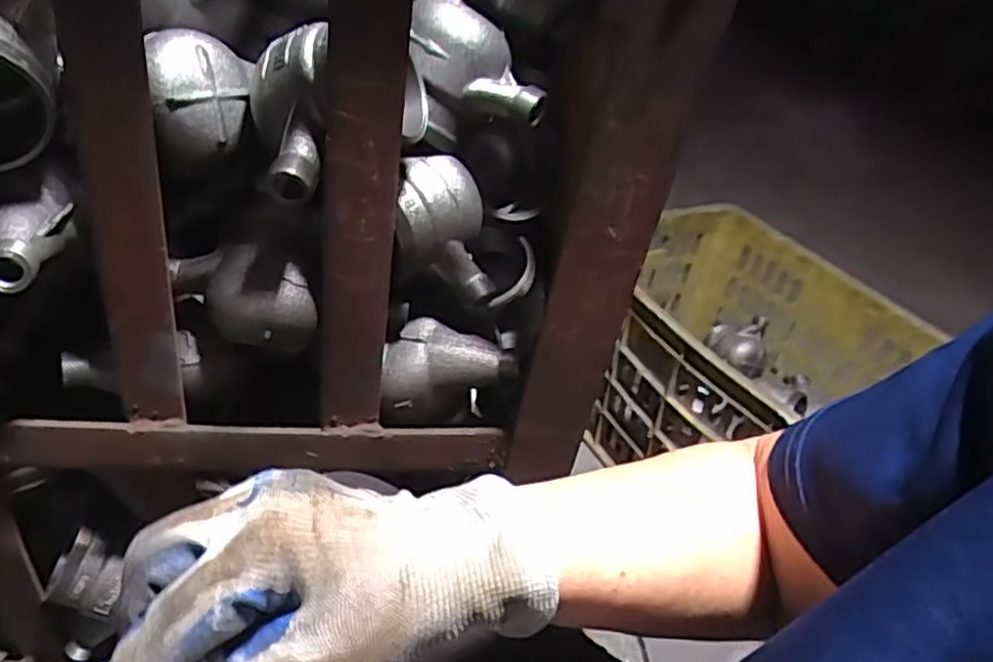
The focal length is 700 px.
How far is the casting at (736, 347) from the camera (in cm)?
119.2
